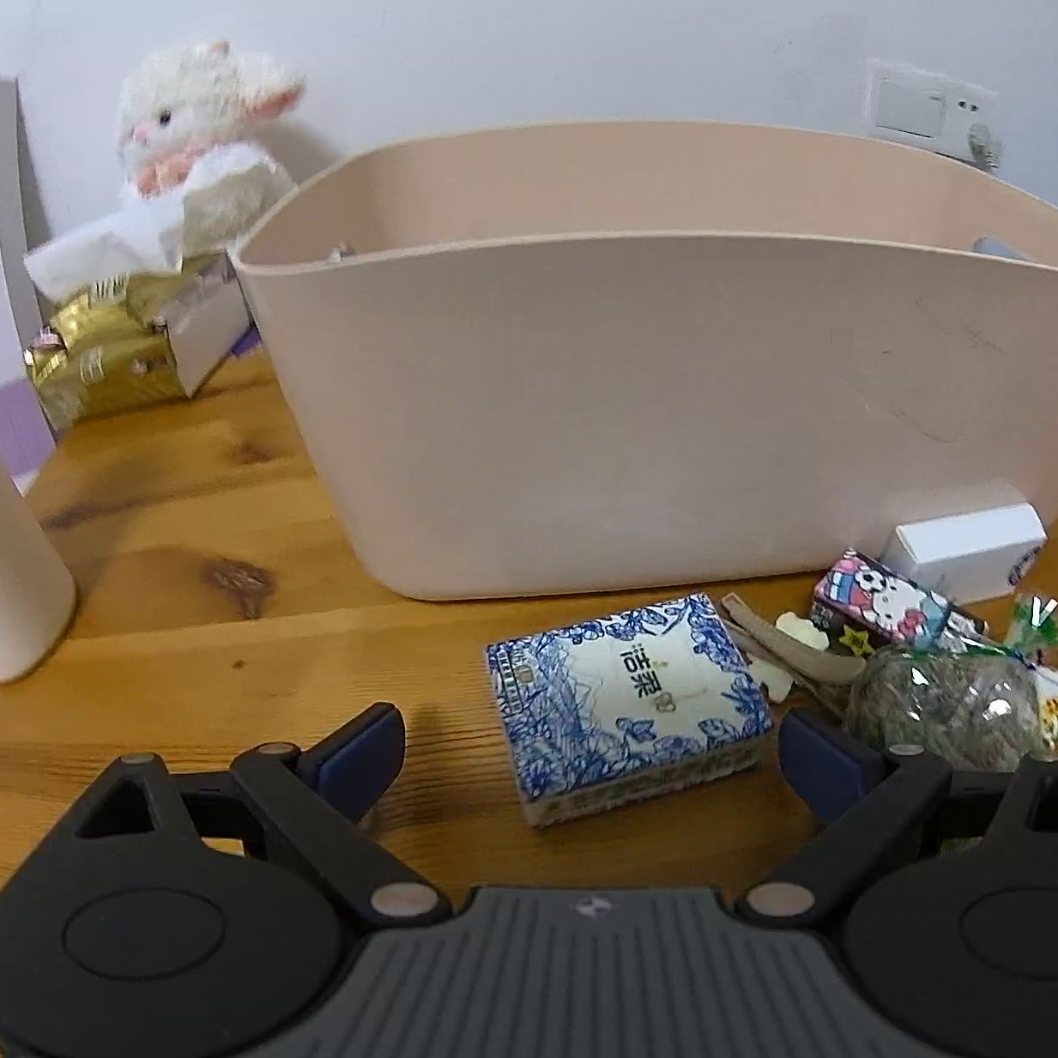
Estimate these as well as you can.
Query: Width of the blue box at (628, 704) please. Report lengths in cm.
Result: Around 6.2 centimeters, I'd say.
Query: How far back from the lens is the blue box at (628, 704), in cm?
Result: About 15.0 centimeters from the camera.
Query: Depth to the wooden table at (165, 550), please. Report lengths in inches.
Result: That's 8.9 inches.
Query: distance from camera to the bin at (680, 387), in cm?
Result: Close to 13.7 centimeters.
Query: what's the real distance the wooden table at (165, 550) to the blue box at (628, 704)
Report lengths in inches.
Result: Close to 8.1 inches.
